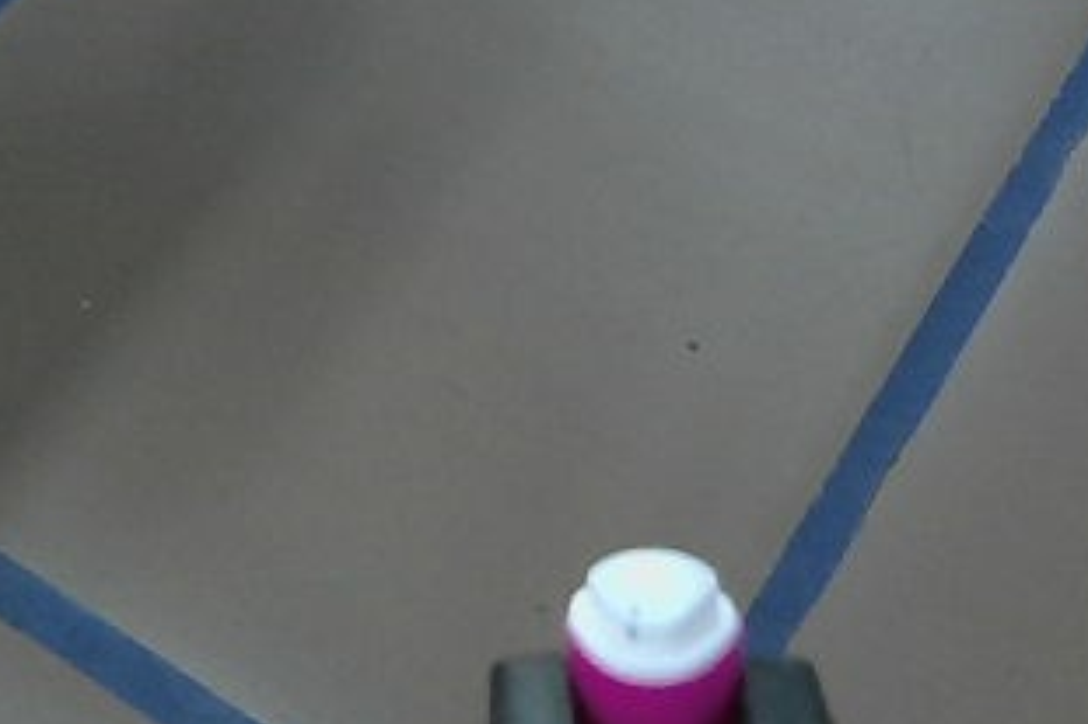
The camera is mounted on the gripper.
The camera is 28.7 centimetres above the table.
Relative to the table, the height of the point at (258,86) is 0.0 centimetres.
